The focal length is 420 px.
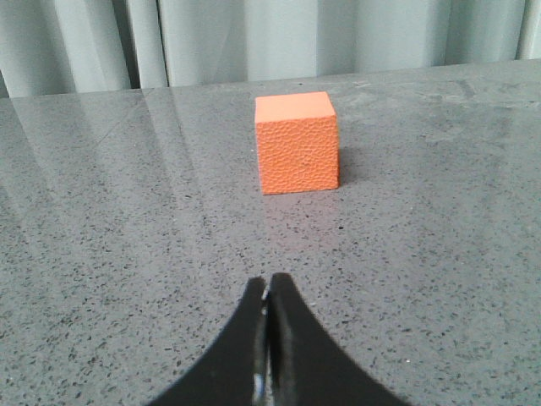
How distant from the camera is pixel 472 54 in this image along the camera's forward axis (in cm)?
62.7

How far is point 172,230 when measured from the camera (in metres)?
0.291

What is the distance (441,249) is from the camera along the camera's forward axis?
250 mm

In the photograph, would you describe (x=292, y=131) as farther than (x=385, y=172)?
No

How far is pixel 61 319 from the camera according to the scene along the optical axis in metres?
0.223

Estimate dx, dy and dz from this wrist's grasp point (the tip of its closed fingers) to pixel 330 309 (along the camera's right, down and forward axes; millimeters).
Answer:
(29, 28, 97)

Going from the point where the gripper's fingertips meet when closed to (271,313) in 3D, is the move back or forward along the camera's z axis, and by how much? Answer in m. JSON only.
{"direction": "back", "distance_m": 0.026}

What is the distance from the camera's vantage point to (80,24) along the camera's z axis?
1.990ft

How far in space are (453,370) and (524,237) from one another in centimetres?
11.8

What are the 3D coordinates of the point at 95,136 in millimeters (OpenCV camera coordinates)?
(-196, -64, 476)

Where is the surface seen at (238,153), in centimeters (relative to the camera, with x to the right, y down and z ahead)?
(-2.8, -3.8, 40.3)

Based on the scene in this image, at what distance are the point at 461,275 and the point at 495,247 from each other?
0.036 metres

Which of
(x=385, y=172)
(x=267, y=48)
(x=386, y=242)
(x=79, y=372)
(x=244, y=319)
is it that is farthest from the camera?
(x=267, y=48)

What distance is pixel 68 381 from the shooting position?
7.41 inches

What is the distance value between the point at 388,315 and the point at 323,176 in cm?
13.4

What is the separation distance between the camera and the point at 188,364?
191mm

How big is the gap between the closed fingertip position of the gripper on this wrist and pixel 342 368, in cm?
4.8

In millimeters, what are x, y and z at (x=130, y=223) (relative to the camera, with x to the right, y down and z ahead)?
(-99, 22, 303)

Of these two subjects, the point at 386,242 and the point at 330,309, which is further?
the point at 386,242

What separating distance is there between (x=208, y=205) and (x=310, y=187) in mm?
80

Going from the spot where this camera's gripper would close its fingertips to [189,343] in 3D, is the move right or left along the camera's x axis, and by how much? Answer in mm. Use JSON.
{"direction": "left", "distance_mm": 40}

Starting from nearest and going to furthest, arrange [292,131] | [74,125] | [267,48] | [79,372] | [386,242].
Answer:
[79,372], [386,242], [292,131], [74,125], [267,48]

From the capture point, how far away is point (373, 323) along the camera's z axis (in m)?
0.204

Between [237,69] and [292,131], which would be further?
[237,69]

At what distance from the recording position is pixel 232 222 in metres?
0.295

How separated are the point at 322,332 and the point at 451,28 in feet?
2.142

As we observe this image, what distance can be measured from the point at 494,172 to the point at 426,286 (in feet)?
0.500
